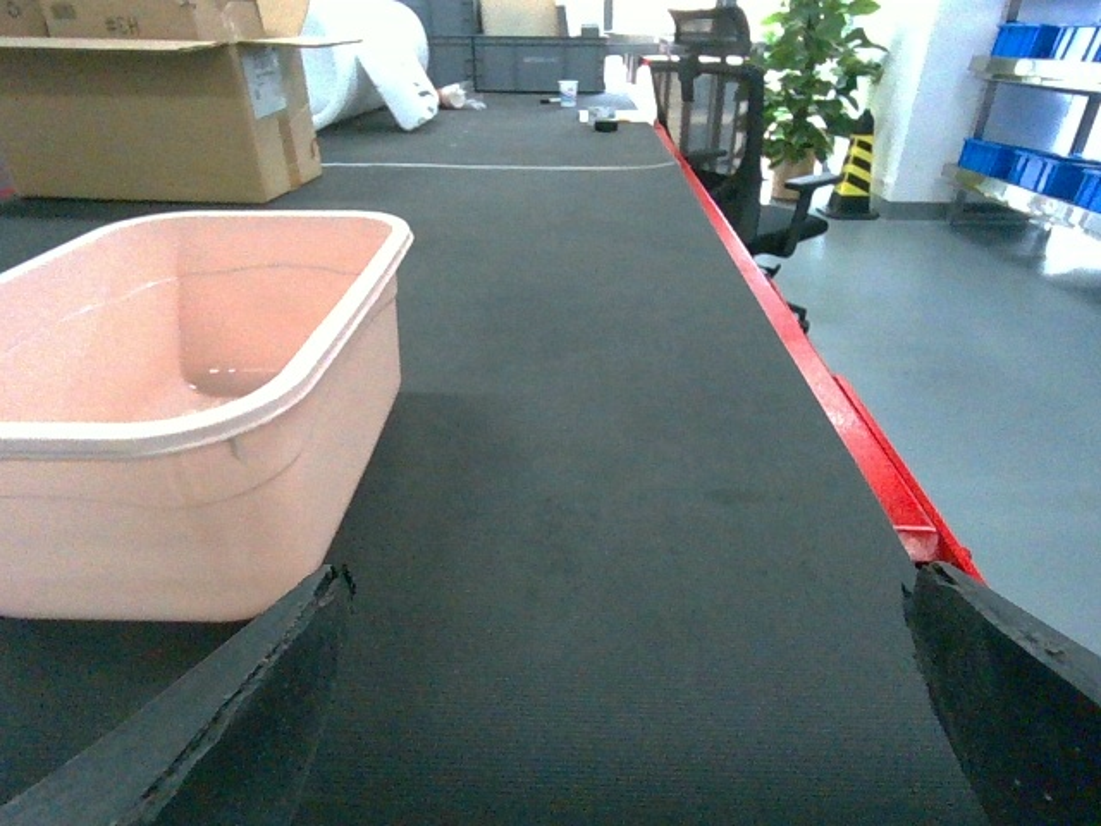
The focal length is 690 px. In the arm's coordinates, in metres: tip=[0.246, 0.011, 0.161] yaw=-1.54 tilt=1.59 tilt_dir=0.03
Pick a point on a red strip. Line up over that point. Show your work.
Red strip: at (922, 532)
Going straight down, the gripper lands: below the image
Offset right in the image ≈ 0.230 m
Offset up in the image ≈ 0.294 m
Image right, in the arm's axes = (cos(yaw), sin(yaw)) = (cos(-1.54), sin(-1.54)) = (0.031, -1.000)
Image up, in the arm's axes = (-sin(yaw), cos(yaw)) = (1.000, 0.031)
Move = offset right × image right + offset up × image up = 0.230 × (0.031, -1.000) + 0.294 × (1.000, 0.031) = (0.301, -0.221) m
New position = tip + move = (0.246, 0.011) + (0.301, -0.221) = (0.547, -0.210) m
Length of the move = √(0.301² + (-0.221)²) = 0.373 m
Lined up before the move (within 0.02 m)? 0.373 ≥ 0.02, so no
